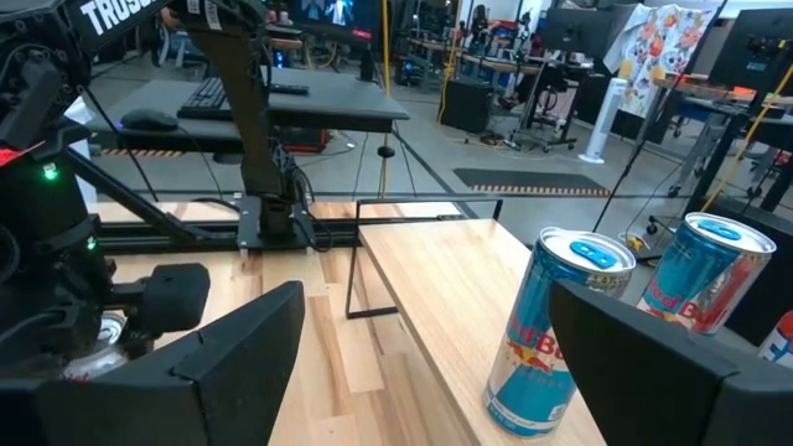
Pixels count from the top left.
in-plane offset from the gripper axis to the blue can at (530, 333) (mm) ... 70 right, 86 down
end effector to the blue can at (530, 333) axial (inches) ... 4.0
